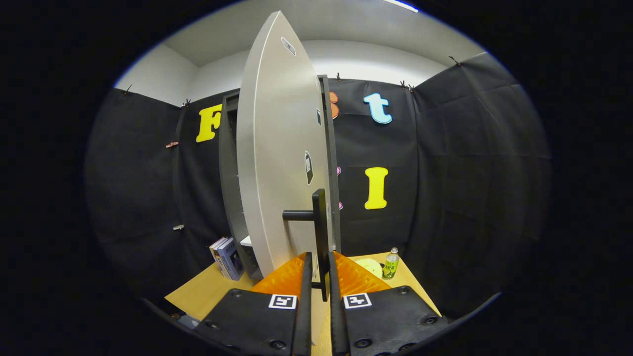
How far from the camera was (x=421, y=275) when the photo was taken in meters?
0.84

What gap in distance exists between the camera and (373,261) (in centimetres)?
62.7

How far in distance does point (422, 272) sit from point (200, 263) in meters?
1.64

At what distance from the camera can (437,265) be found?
2.392 ft

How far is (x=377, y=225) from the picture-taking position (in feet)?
3.28

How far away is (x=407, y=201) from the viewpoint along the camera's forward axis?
986mm

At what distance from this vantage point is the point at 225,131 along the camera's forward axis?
0.46 m

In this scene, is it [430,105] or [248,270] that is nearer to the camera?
[248,270]

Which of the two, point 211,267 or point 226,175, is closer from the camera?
point 226,175

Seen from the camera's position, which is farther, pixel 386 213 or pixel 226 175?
pixel 386 213

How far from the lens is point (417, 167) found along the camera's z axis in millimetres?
967

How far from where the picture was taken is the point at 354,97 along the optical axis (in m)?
0.91

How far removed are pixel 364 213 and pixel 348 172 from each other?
31.6cm

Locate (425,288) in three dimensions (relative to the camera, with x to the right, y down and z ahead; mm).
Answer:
(774, 878, 756)

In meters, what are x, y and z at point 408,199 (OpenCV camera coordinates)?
(0.591, 0.117, 0.984)

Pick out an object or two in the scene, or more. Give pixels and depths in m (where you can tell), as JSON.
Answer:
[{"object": "bottle", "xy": [390, 263], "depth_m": 0.565}, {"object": "black bar handle", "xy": [320, 232]}, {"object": "dark cabinet", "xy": [228, 173], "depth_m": 0.488}]

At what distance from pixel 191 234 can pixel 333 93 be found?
58.27 inches

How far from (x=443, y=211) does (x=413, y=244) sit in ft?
1.27
